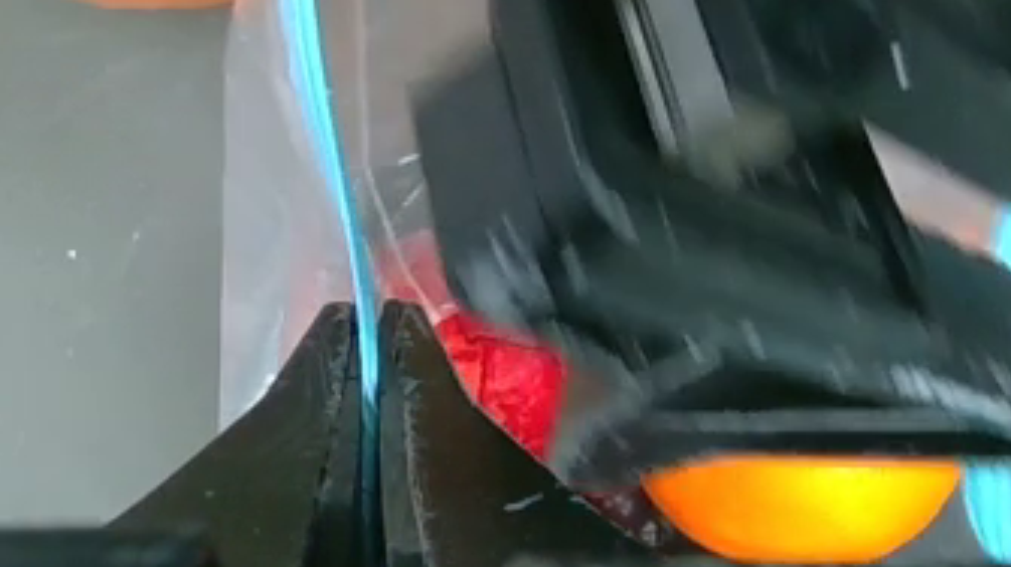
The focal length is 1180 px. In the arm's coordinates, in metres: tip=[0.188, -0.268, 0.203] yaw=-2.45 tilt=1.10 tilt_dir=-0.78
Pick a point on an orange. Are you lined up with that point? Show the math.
Orange: at (783, 511)
Where the gripper would land if lowered straight down: (513, 392)
Error right in the picture ≈ 0.062 m
Error up in the picture ≈ -0.028 m
Picture right, in the arm's axes = (cos(yaw), sin(yaw)) = (cos(-2.45), sin(-2.45)) = (-0.770, -0.638)
Picture up, in the arm's axes = (-sin(yaw), cos(yaw)) = (0.638, -0.770)
Move = error right × picture right + error up × picture up = 0.062 × (-0.770, -0.638) + (-0.028) × (0.638, -0.770) = (-0.066, -0.018) m
Target = tip + move = (0.188, -0.268) + (-0.066, -0.018) = (0.122, -0.286) m
Length of the move = √((-0.066)² + (-0.018)²) = 0.068 m
Lined up (within 0.02 m)? 0.068 ≥ 0.02, so no
